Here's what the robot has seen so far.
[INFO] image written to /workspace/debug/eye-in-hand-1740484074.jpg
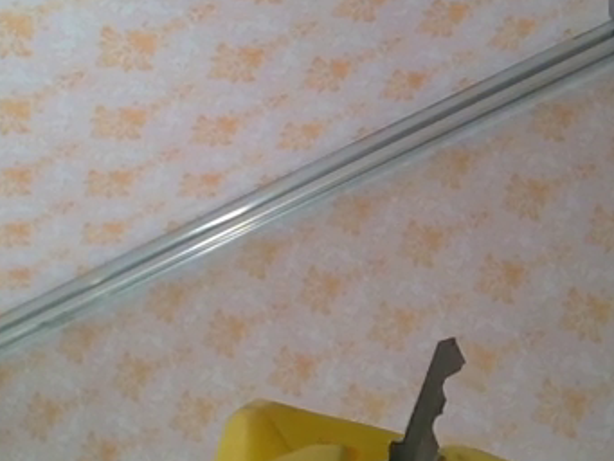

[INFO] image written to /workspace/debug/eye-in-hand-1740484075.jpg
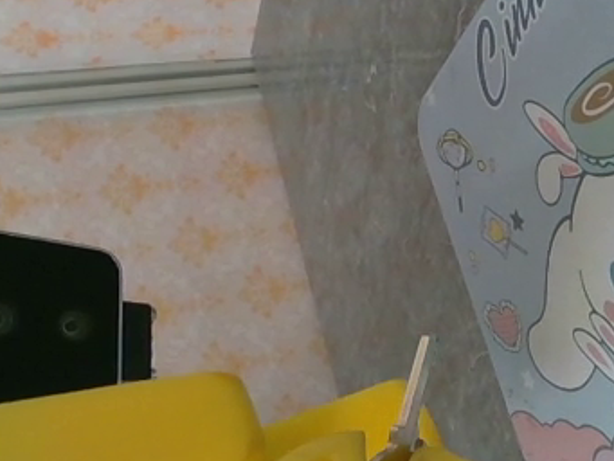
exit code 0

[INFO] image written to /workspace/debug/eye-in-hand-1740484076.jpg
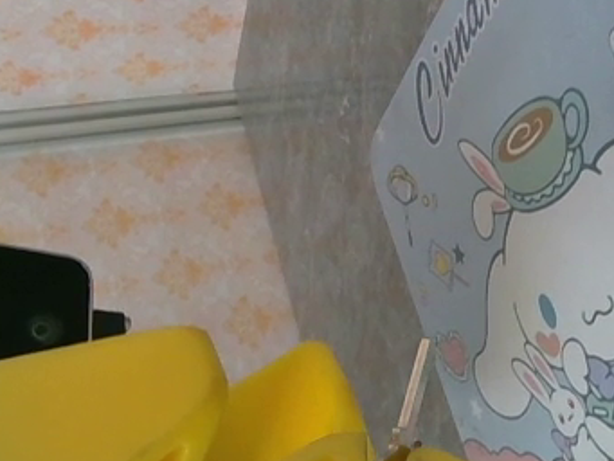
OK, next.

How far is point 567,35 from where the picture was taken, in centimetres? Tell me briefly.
Maybe 13.2 cm.
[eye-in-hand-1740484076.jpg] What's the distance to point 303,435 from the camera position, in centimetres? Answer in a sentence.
It's about 12.2 cm away.
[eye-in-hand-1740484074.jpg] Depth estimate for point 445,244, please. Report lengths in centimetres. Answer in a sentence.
The depth is 75.0 cm.
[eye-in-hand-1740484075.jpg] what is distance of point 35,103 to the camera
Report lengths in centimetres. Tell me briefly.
79.5 cm, roughly.
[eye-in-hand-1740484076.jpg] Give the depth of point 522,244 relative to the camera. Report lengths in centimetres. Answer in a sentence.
That's 16.2 cm.
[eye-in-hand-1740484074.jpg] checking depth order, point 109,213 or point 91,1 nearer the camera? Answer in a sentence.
It's point 91,1.
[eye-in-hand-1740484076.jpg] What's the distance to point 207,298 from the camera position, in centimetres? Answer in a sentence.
Point 207,298 sits about 79.4 cm away.
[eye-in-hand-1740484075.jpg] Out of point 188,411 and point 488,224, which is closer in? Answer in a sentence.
I'd say point 188,411.
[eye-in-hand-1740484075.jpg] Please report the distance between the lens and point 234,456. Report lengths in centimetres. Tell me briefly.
Looks like 9.4 cm.
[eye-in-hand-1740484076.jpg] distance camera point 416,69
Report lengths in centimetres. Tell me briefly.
19.8 cm, roughly.
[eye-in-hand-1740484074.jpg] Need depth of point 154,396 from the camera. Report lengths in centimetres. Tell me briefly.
Roughly 82.5 cm from the viewpoint.
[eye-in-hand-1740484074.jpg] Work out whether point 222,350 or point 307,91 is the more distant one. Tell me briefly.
Point 222,350.
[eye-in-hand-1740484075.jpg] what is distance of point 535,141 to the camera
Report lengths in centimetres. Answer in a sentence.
The depth is 17.1 cm.
